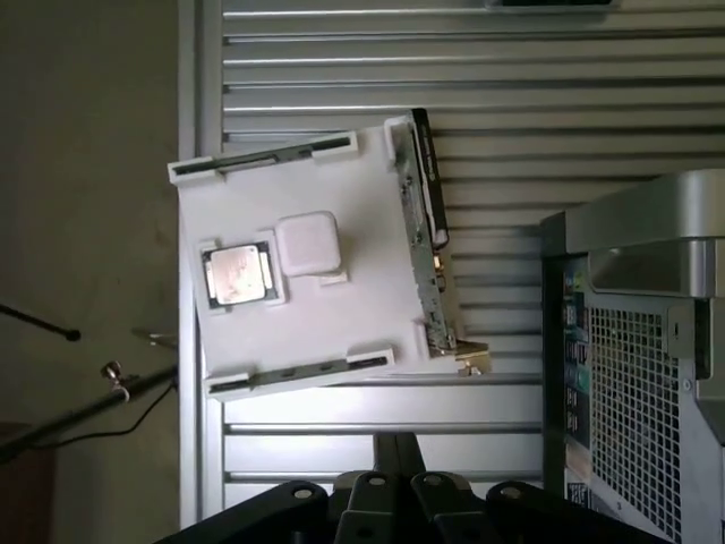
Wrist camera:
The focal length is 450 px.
- nearer of the spot at pixel (436, 237) and the spot at pixel (284, 511): the spot at pixel (284, 511)
- nearer of the spot at pixel (325, 422) and the spot at pixel (165, 338): the spot at pixel (325, 422)
- nearer of the spot at pixel (419, 360) and the spot at pixel (156, 246): the spot at pixel (419, 360)
- the spot at pixel (263, 453) distance from viewpoint: 36cm
